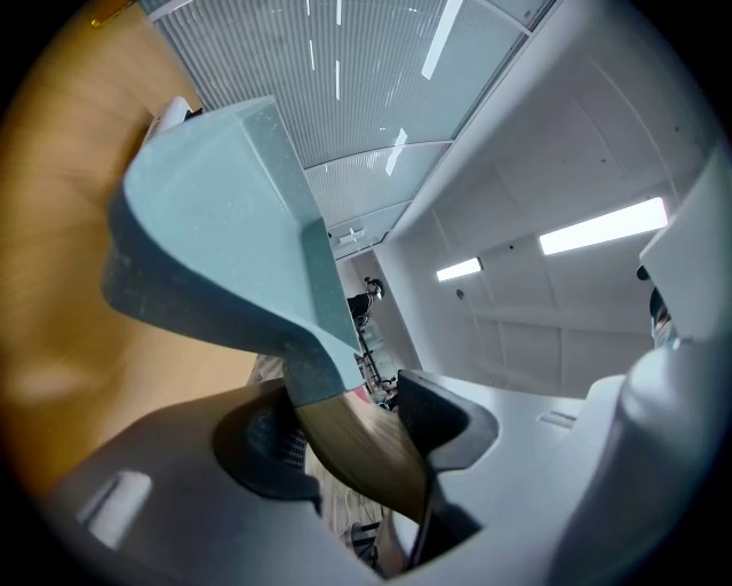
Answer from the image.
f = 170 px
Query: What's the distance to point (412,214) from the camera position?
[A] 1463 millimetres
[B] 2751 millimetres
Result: B
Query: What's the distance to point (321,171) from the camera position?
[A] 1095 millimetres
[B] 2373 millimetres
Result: A
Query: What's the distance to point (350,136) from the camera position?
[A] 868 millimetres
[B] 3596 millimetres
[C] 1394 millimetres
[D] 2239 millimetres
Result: A
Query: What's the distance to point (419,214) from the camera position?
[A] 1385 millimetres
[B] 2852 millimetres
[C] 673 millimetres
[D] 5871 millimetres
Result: B
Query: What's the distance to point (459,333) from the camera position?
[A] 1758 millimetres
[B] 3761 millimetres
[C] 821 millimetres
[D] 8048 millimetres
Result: B
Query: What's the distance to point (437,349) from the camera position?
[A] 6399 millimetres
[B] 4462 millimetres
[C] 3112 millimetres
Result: B
